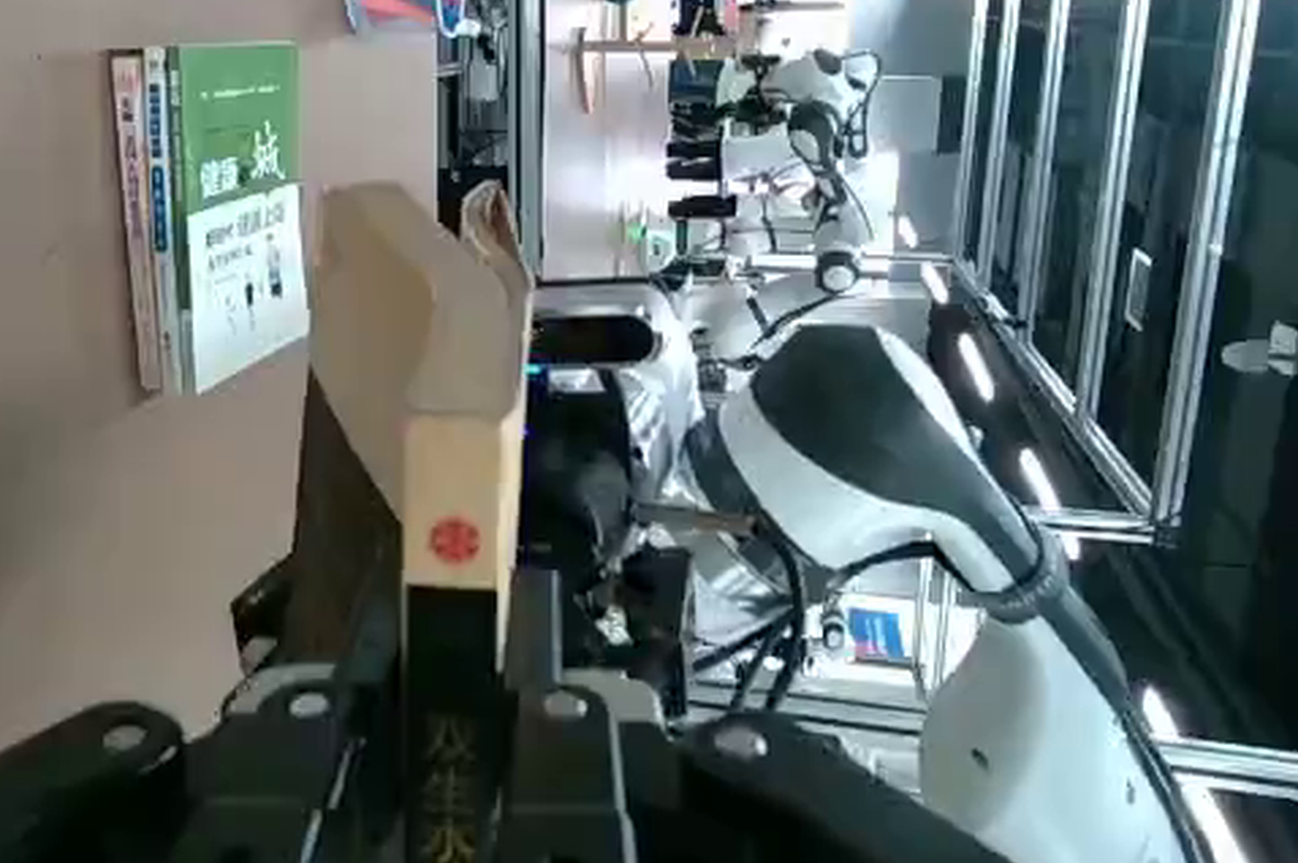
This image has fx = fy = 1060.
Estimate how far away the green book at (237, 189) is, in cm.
77.7
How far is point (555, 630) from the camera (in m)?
0.13
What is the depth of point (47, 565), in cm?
64.2
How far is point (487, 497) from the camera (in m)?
0.12
